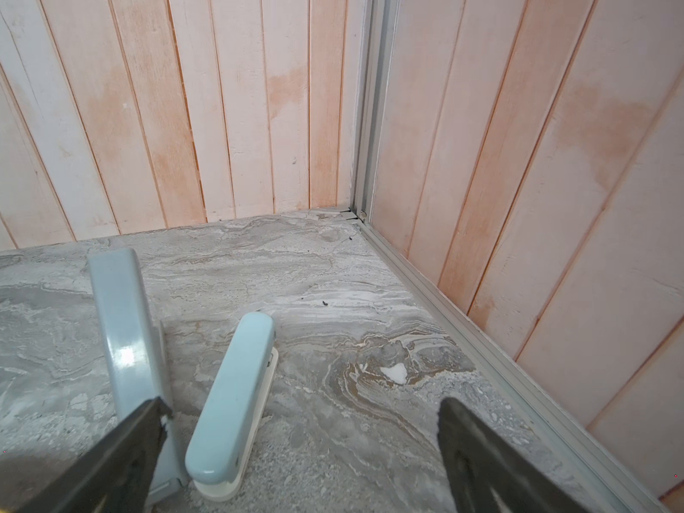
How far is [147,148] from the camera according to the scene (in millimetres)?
378

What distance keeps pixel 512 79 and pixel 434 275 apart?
0.218 metres

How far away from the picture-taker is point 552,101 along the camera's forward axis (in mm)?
258

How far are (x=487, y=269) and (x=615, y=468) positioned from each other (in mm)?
169

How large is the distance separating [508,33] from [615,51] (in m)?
0.089

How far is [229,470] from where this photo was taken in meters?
0.149

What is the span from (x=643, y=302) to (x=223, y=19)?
0.496 m

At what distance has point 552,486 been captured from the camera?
0.068 metres

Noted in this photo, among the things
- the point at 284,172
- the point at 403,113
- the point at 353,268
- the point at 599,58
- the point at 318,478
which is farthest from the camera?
the point at 284,172

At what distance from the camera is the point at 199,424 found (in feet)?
0.523

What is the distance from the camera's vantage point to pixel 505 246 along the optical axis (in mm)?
315

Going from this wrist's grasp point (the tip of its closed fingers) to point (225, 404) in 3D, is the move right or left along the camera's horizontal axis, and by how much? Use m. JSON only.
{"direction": "left", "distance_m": 0.060}

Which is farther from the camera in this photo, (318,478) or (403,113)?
(403,113)

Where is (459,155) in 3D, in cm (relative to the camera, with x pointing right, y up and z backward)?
(13.2, 10.8, -34.8)

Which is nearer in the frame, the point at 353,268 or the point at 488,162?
the point at 488,162

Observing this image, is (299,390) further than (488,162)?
No

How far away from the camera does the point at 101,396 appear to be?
207 millimetres

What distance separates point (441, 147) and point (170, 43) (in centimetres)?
36.4

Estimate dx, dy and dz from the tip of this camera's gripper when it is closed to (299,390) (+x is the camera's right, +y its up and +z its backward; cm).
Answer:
(-2.4, -5.0, -13.4)

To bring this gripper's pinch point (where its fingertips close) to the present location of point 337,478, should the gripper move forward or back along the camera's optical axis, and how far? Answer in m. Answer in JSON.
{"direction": "forward", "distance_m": 0.088}

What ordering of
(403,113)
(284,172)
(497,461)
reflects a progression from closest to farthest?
1. (497,461)
2. (403,113)
3. (284,172)

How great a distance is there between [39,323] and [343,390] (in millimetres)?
314

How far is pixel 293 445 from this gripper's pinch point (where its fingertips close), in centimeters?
12.4

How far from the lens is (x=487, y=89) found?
0.305 meters

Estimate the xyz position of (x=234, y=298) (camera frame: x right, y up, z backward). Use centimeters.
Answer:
(-12.2, -4.4, -31.0)

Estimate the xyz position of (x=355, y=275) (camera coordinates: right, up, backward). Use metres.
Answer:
(0.014, -0.022, -0.357)

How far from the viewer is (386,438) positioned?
0.205 m
